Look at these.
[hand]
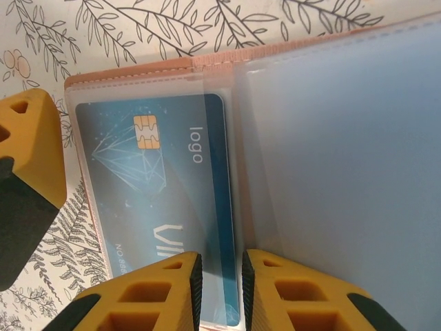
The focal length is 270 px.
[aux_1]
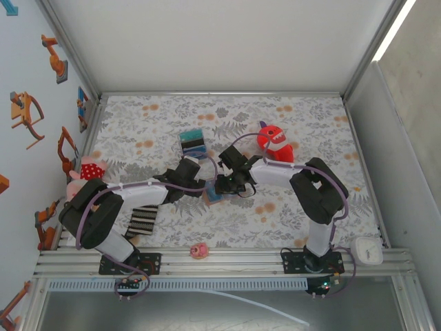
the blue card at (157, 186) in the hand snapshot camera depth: 10 centimeters
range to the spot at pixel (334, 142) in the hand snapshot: 7 centimeters
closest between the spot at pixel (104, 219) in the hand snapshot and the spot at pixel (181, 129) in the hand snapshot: the spot at pixel (181, 129) in the hand snapshot
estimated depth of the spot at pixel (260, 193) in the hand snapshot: 8 centimeters
